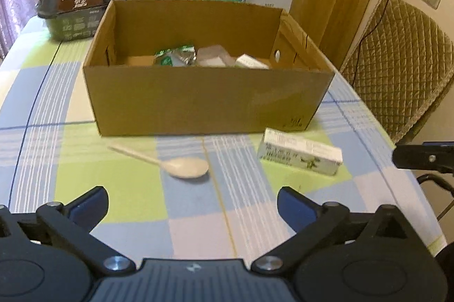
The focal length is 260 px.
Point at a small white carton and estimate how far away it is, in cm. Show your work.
Location: (278, 146)
Edge pixels: (297, 167), (305, 138)
Apparent size = sqrt((305 - 297)**2 + (167 - 138)**2) = 30 px
Physical size ~ 4.3 cm
Distance from the camera = focal length * physical size / apparent size = 260 * 4.3 / 30 = 37.3 cm
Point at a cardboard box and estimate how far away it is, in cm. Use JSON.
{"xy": [135, 97], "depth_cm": 32.0}
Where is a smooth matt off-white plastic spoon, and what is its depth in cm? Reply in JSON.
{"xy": [185, 167], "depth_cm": 33.8}
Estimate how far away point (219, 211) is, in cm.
31.3
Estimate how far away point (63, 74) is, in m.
0.463
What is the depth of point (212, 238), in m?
0.289
